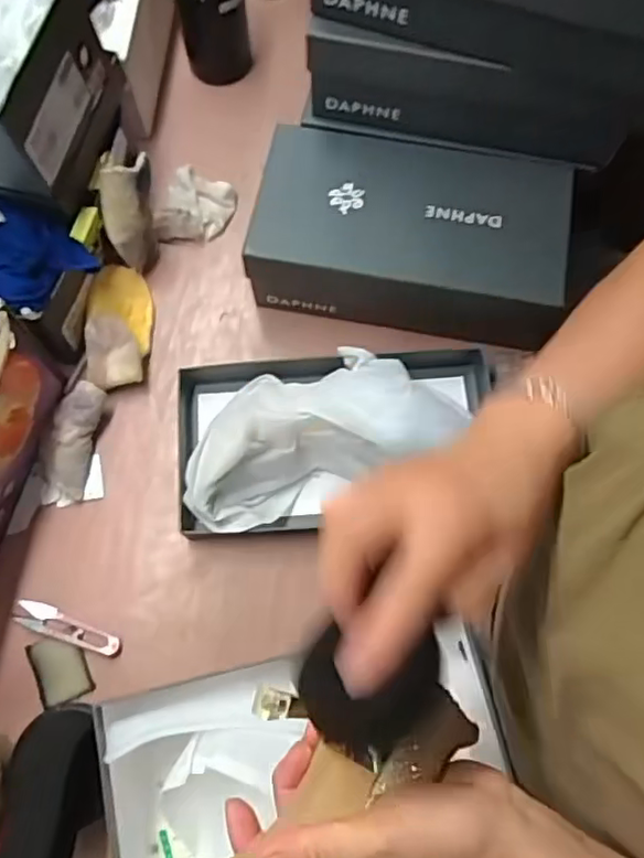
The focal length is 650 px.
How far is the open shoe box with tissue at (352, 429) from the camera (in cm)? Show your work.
Endpoints: (178, 404), (487, 390)
Physical size ≈ 28.7 cm
Size in the image = √((487 − 178)² + (404 − 390)²) = 309 px
Distance = focal length × physical size ÷ size in the image = 650 × 28.7 ÷ 309 = 60.4 cm
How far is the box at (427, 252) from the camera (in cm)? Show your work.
Endpoints: (250, 217), (567, 265)
Physical size ≈ 32.1 cm
Size in the image = √((567 − 250)² + (265 − 217)²) = 321 px
Distance = focal length × physical size ÷ size in the image = 650 × 32.1 ÷ 321 = 65.0 cm
